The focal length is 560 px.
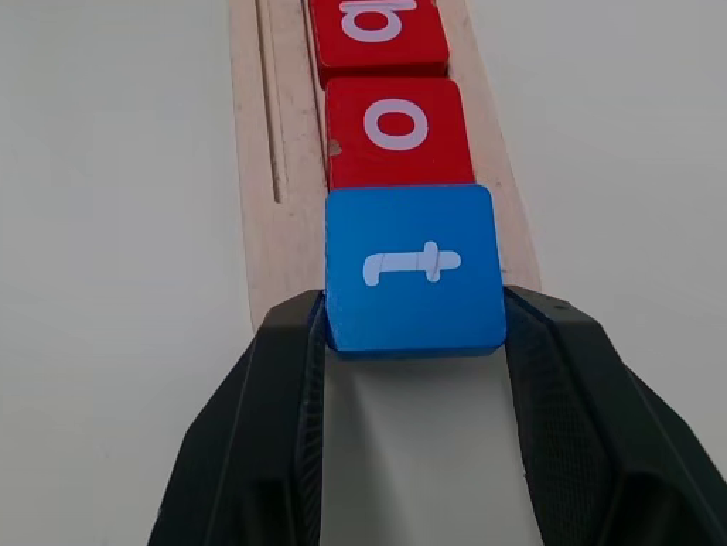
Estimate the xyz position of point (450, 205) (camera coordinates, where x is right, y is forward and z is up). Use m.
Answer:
(0.015, 0.098, 0.012)

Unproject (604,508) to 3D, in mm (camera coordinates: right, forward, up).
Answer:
(27, 63, -26)

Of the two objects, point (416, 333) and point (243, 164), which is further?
point (243, 164)

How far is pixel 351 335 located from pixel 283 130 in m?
0.060

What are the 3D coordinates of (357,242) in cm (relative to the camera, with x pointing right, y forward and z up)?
(-0.1, 9.6, 0.5)

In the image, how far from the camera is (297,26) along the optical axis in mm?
138

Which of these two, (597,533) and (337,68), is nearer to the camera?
(597,533)

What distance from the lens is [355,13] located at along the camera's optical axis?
0.432 ft

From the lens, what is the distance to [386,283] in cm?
9.4

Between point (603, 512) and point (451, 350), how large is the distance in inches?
1.34

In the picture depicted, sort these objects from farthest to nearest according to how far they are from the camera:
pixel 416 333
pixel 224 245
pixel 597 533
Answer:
pixel 224 245
pixel 416 333
pixel 597 533

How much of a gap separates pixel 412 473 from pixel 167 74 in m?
0.111

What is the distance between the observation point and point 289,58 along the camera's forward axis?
0.442 feet

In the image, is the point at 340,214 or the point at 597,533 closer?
the point at 597,533

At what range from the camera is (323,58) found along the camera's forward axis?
12.7cm

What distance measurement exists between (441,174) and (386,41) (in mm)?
37

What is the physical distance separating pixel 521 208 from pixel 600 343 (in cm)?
6.0

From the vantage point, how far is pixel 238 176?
5.12 inches

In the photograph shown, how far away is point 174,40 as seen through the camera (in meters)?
0.142

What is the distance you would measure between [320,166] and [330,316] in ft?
0.152

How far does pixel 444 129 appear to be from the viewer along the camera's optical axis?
124 mm

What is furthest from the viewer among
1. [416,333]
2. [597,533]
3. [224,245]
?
[224,245]

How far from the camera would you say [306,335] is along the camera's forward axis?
0.078 m
